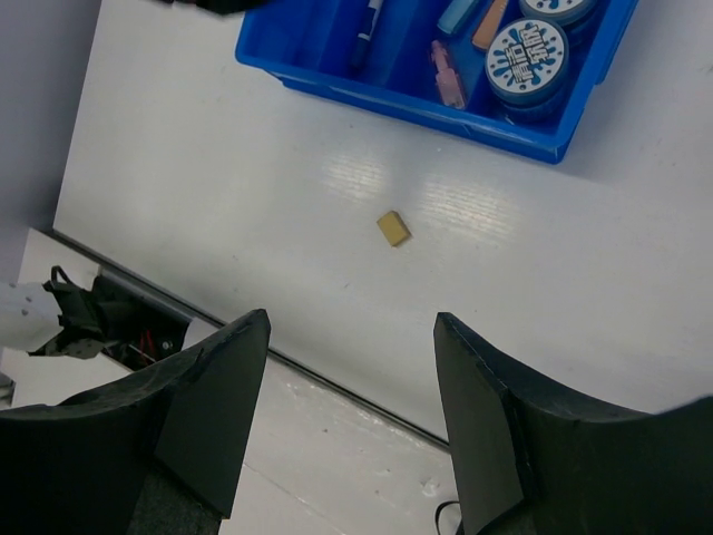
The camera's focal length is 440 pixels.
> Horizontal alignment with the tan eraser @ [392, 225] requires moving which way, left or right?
right
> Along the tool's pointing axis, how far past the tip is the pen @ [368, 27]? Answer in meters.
0.414
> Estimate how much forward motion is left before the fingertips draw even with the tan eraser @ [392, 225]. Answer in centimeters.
24.7
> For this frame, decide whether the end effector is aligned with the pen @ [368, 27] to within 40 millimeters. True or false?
false
